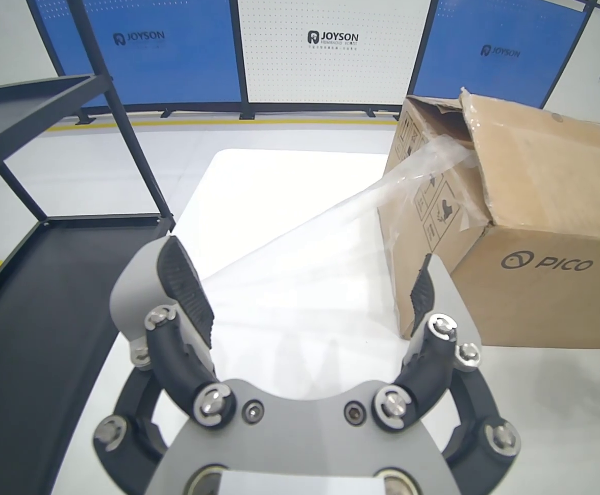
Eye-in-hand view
Q: What distance separates the point at [532, 5] from the point at [290, 360]? In mm, please. No need to be exact.
A: ~2979 mm.
Q: Between the point at [289, 311] and the point at [472, 245], which is further from where the shot was taken?
A: The point at [289, 311].
Q: Work out which of the point at [532, 5] and the point at [124, 249] is closer to the camera.
A: The point at [124, 249].
Q: Range to the point at [394, 218]? In mm, please. No need to be exact.
A: ~306 mm.
